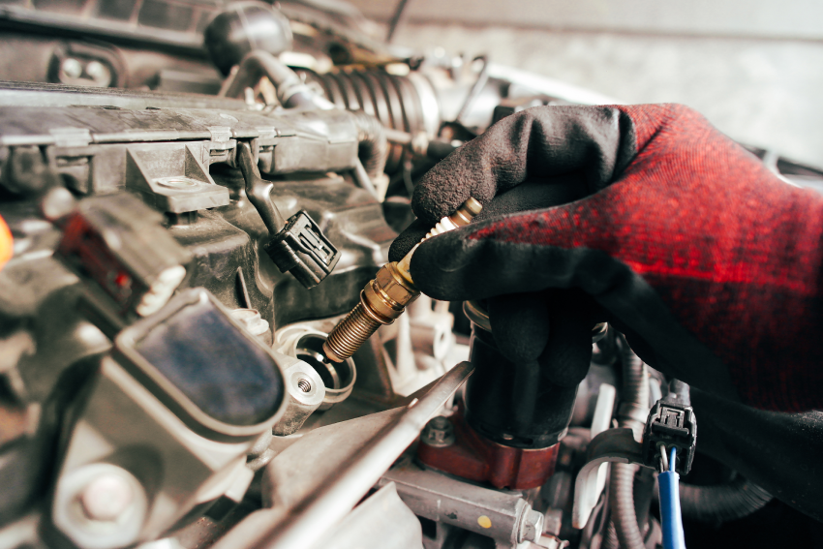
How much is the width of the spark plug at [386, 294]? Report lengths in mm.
16 millimeters
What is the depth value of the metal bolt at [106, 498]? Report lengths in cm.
14.5 centimeters
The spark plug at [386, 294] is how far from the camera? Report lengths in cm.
21.4 centimeters
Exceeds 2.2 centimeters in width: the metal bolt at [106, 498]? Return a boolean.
False
